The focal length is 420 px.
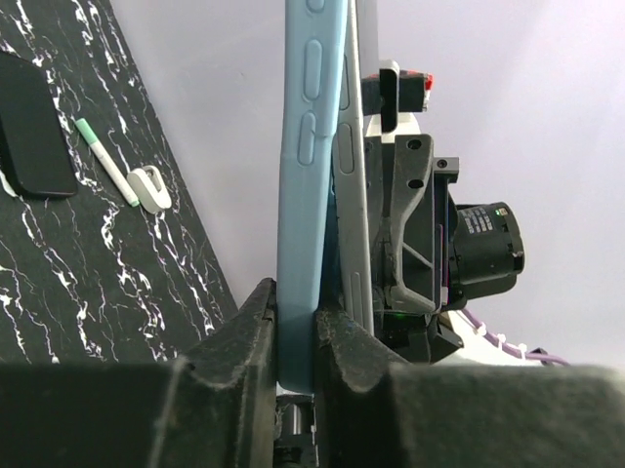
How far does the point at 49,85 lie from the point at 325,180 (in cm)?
50.6

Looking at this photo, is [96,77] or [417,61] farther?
[417,61]

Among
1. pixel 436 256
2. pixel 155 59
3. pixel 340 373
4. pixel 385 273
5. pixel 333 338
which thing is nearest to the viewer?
pixel 340 373

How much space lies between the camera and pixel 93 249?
18.05 inches

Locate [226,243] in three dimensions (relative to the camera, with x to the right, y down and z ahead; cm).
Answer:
(-15.8, 1.7, 77.0)

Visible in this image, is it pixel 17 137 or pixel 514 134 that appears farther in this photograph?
pixel 514 134

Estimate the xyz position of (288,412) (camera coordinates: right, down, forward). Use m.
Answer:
(-0.029, 0.218, 0.510)

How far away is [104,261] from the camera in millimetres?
468

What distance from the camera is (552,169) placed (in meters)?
0.661

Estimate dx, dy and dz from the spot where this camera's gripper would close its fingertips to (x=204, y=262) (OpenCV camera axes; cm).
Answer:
(-17.1, 2.8, 54.2)

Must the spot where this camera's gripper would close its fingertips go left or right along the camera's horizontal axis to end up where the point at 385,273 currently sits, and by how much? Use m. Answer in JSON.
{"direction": "right", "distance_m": 0.034}

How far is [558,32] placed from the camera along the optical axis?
0.615 meters

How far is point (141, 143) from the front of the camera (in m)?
0.622

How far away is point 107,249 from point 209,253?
25.2cm

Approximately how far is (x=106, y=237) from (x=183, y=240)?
16.8 centimetres

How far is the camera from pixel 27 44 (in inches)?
18.14

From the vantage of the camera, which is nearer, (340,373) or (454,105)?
(340,373)

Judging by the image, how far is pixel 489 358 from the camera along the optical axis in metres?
0.398

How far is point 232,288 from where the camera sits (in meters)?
0.787

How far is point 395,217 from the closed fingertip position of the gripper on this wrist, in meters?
0.065

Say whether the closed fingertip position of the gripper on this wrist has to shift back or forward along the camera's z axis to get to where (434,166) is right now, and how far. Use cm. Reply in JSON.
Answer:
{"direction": "forward", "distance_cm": 10.3}

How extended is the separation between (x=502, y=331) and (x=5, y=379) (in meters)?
0.806

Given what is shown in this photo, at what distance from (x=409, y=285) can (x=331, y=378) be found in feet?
0.490

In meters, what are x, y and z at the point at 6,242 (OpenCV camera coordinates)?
(-0.268, 0.007, 0.358)

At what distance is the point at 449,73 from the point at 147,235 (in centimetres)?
50.7

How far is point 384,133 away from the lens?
0.897 ft

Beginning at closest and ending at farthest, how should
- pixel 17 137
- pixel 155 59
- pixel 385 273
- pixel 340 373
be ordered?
1. pixel 340 373
2. pixel 385 273
3. pixel 17 137
4. pixel 155 59
